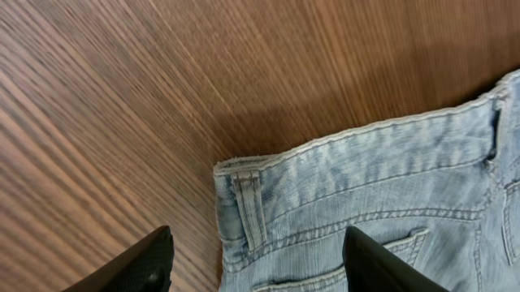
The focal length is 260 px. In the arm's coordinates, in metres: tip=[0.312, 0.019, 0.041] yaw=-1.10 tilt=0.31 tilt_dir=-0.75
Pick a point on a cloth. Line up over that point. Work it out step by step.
Cloth: pixel (410, 178)
Spot straight below the gripper: (233, 182)
Error right in the image ≈ 0.116 m
Error up in the image ≈ -0.013 m
Image right, in the arm's axes = (cos(yaw), sin(yaw)) = (cos(-1.10), sin(-1.10)) = (0.454, -0.891)
Image up, in the arm's axes = (-sin(yaw), cos(yaw)) = (0.891, 0.454)
Move = error right · image right + error up · image up = 0.116 · (0.454, -0.891) + (-0.013) · (0.891, 0.454) = (0.041, -0.109) m
New position = tip + move = (0.312, 0.019) + (0.041, -0.109) = (0.353, -0.090) m
Distance to move = √(0.041² + (-0.109)²) = 0.116 m
Lined up already (within 0.02 m)? 0.116 ≥ 0.02, so no
